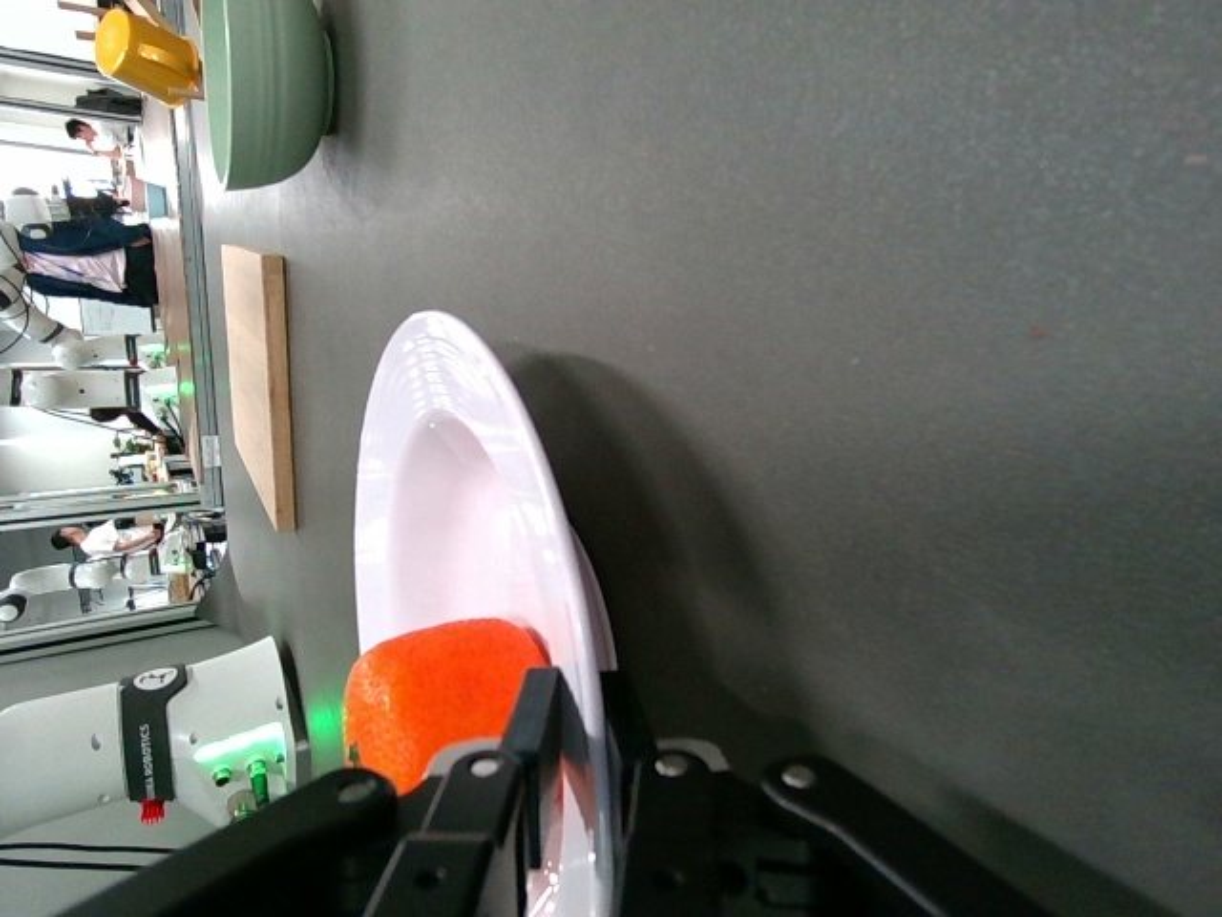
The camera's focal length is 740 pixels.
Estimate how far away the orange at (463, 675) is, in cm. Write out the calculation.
Physical span: about 6.0 cm
Edge pixels: (347, 745), (534, 634)
Span in pixels = sqrt((534 - 347)^2 + (745 - 634)^2) = 217 px
Distance = focal length * physical span / span in pixels = 740 * 6.0 / 217 = 20.5 cm
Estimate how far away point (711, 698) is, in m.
0.17
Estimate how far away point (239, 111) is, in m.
0.37
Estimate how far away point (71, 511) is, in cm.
177.0
